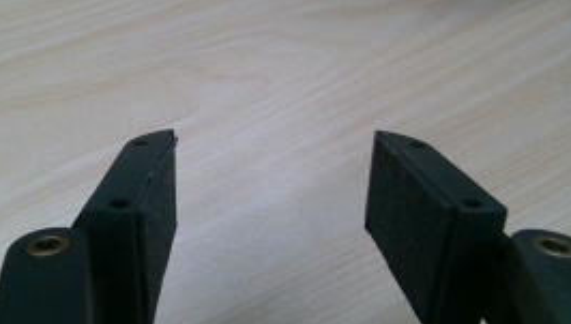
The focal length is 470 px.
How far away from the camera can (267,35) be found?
197mm

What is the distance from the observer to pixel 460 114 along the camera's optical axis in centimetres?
18.0

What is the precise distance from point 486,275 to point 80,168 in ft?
0.43

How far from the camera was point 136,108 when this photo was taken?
0.569ft

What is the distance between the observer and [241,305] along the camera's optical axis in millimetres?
137

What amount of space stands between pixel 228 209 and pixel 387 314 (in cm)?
5.9

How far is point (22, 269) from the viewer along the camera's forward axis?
6.3cm

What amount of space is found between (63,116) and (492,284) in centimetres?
15.3

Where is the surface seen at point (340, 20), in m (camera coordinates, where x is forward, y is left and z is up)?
(0.204, -0.023, 0.061)

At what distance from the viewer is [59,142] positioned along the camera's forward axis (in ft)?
0.54

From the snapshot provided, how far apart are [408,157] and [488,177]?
0.08m

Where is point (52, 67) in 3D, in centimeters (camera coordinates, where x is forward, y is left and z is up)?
(18.2, 9.5, 3.9)

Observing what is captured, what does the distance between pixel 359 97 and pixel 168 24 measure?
87 millimetres

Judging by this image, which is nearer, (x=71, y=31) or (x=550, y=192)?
(x=550, y=192)

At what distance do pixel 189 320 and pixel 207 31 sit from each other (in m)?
0.12

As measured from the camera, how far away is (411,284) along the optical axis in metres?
0.09

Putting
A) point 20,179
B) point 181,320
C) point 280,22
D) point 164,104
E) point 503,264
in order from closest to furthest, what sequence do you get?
point 503,264
point 181,320
point 20,179
point 164,104
point 280,22

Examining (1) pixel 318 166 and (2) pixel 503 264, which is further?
(1) pixel 318 166

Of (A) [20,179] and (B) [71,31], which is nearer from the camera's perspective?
(A) [20,179]

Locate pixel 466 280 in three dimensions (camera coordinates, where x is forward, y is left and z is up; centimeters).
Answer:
(8.3, -3.1, -2.0)

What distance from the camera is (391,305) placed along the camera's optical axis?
0.459ft

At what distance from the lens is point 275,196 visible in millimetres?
157

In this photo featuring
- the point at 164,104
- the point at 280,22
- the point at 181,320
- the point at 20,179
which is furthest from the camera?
the point at 280,22
